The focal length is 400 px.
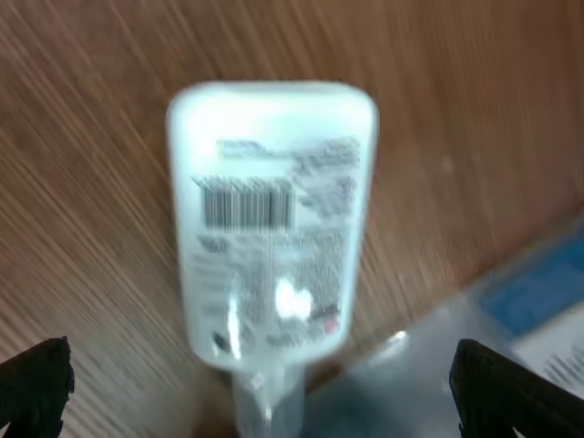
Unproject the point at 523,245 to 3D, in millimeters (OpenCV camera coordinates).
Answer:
(106, 12, 188)

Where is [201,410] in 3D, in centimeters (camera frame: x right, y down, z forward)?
(-4.3, 9.0, 18.2)

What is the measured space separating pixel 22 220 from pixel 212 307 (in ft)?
0.23

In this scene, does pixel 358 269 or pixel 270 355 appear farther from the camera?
pixel 358 269

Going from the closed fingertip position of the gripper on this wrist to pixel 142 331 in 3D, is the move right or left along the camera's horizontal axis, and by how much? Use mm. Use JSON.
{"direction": "left", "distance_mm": 53}

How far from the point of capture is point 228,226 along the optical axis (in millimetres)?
115

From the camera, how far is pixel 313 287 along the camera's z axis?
0.426 ft

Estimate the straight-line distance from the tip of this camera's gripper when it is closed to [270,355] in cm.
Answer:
4.4

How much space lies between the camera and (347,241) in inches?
5.11

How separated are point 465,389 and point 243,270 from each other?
0.216ft

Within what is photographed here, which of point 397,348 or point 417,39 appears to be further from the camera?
point 397,348

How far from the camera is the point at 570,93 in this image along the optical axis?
0.528 feet

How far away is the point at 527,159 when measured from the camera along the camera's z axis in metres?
0.17

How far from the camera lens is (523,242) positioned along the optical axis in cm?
18.7

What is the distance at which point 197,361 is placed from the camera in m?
0.17

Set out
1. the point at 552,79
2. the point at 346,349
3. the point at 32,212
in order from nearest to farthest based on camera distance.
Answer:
1. the point at 32,212
2. the point at 552,79
3. the point at 346,349

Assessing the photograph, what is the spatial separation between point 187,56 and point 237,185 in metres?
0.04

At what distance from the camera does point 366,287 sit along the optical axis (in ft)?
0.57

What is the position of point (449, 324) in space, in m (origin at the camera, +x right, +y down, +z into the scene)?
(0.075, 0.050, 0.193)

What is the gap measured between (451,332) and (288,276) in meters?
0.11

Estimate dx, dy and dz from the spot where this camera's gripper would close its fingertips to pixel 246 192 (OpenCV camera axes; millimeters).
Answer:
(-5, -41, 17)

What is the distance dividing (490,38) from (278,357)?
134mm

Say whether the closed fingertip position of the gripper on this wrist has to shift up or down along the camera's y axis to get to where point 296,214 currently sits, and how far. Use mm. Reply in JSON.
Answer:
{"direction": "up", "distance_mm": 35}

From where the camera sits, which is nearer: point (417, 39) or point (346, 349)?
point (417, 39)

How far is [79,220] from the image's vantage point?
13.1 cm

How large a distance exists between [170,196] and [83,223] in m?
0.03

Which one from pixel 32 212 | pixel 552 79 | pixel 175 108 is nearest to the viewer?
pixel 175 108
